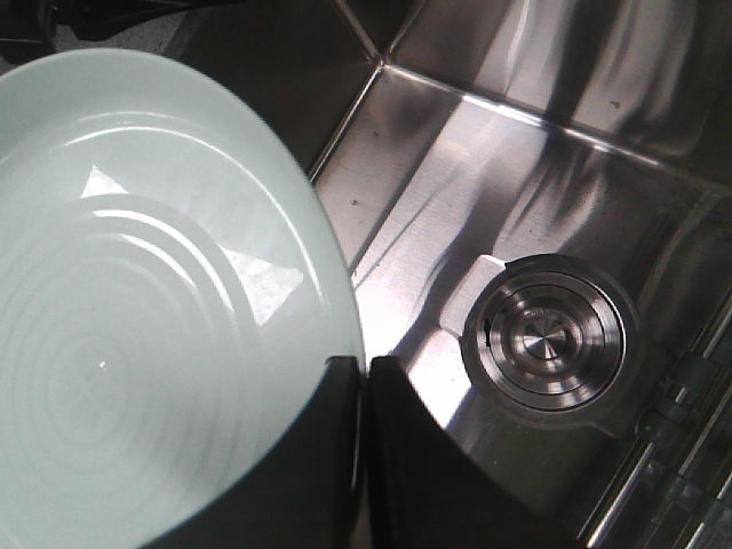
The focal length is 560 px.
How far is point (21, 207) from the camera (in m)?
0.168
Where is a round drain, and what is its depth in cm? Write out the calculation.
Pixel: (547, 332)
Endpoints: (508, 401), (590, 268)
Apparent span = √((590 - 508)² + (401 - 268)²) = 156 px
Real span ≈ 11.9 cm
Distance from the camera = focal length × real span / apparent span = 560 × 11.9 / 156 = 42.7 cm
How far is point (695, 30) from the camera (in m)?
0.292
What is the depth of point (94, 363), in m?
0.160
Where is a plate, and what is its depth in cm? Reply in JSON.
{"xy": [176, 294], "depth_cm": 15.5}
